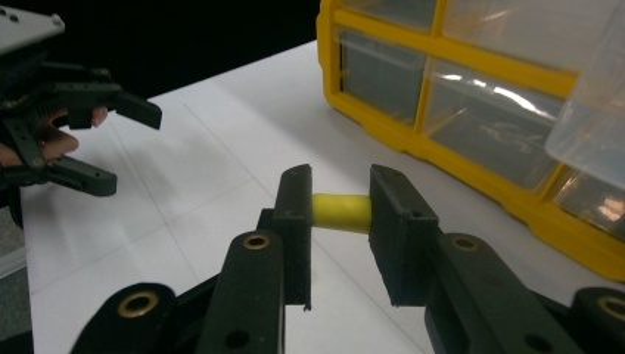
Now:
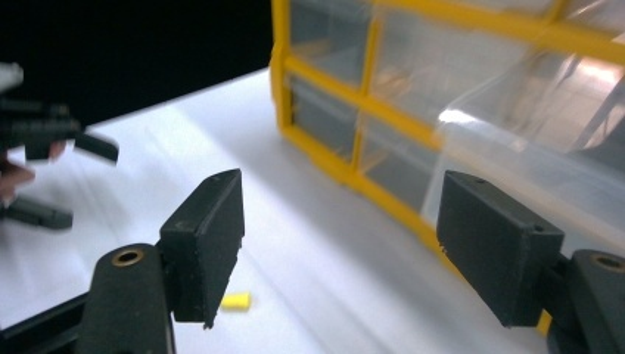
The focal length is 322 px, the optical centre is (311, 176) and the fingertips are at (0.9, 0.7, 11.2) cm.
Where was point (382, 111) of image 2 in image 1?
[459, 50]
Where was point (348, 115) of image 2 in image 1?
[413, 65]
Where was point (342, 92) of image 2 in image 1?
[406, 38]
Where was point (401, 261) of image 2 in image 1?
[483, 232]
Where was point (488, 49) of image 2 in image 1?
out of view
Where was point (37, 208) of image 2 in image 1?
[81, 167]
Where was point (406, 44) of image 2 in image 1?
out of view
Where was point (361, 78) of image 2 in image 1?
[432, 18]
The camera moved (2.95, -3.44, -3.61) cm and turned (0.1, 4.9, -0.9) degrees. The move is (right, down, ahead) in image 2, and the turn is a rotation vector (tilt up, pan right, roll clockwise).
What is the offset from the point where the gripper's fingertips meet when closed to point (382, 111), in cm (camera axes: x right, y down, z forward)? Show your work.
Match in image 1: (459, 50)
Lens distortion: small
Corrected for the turn = (459, 50) rotated by (-0.1, -4.9, 0.9) degrees = (429, 57)
Shift in y = 57 − 111 = -54 px
Pixels from centre = 57 − 176 = -119 px
Depth = (focal length × move down − pixels from centre × move ahead) ÷ shift = (322 × (-3.44) − (-119) × (-3.61)) ÷ (-54) = (-1107.68 − 429.59) ÷ (-54) = -1537.27 ÷ (-54) = 28.5 cm
Right of the camera = (x − centre x) × depth ÷ focal length = (382 − 311) × 28.5 ÷ 322 = 6.3 cm
Down from the camera = (y − centre y) × depth ÷ focal length = (111 − 176) × 28.5 ÷ 322 = -5.8 cm
Offset = (right, down, depth) − fingertips = (6.3, -5.8, 28.5) − (0.9, 0.7, 11.2) = (5.4, -6.5, 17.3) cm
Would the fingertips close on that exact spot? no
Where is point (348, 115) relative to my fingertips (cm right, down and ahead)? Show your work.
Match in image 1: (413, 65)
Lens distortion: small
Corrected for the turn = (413, 65) rotated by (-0.1, -4.9, 0.9) degrees = (385, 70)
Shift in y = 70 − 115 = -45 px
Pixels from centre = 70 − 176 = -106 px
Depth = (focal length × move down − pixels from centre × move ahead) ÷ shift = (322 × (-3.44) − (-106) × (-3.61)) ÷ (-45) = (-1107.68 − 382.66) ÷ (-45) = -1490.34 ÷ (-45) = 33.1 cm
Right of the camera = (x − centre x) × depth ÷ focal length = (348 − 311) × 33.1 ÷ 322 = 3.8 cm
Down from the camera = (y − centre y) × depth ÷ focal length = (115 − 176) × 33.1 ÷ 322 = -6.3 cm
Offset = (right, down, depth) − fingertips = (3.8, -6.3, 33.1) − (0.9, 0.7, 11.2) = (2.9, -7.0, 21.9) cm
Would the fingertips close on that exact spot? no
